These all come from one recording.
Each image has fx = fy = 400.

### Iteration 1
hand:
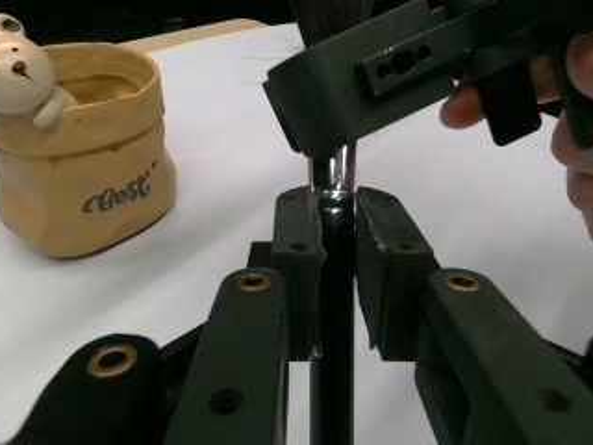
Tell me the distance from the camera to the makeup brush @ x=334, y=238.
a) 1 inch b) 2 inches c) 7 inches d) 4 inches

d)

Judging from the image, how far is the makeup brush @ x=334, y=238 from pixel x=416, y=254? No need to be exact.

1 inch.

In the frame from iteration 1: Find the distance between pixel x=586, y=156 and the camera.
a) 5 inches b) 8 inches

a)


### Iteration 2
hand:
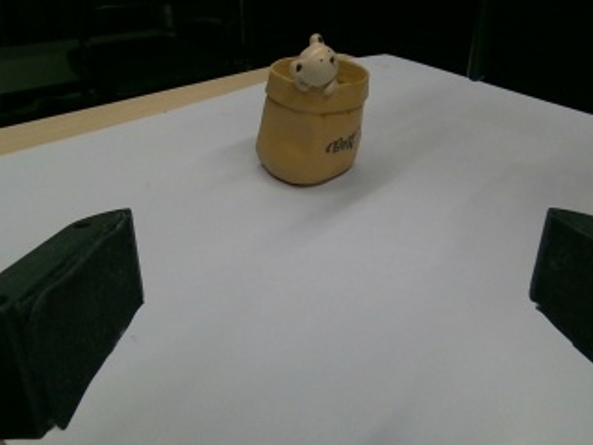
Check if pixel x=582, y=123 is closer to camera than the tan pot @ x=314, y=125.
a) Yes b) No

b)

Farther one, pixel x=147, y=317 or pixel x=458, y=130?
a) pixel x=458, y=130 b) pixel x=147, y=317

a)

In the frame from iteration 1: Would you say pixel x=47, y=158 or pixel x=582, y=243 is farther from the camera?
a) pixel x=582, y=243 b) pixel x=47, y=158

a)

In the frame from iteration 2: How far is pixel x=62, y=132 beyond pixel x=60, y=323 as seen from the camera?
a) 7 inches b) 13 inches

b)

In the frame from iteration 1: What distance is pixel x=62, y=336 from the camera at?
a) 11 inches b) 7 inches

b)

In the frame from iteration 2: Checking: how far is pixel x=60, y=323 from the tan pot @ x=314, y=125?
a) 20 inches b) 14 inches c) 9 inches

c)

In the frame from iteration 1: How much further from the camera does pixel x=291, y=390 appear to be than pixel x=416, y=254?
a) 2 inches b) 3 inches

b)

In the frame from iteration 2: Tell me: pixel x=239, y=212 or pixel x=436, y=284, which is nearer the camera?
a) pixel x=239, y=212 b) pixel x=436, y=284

b)

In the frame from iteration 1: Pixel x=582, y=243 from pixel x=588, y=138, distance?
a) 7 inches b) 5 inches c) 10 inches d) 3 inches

a)

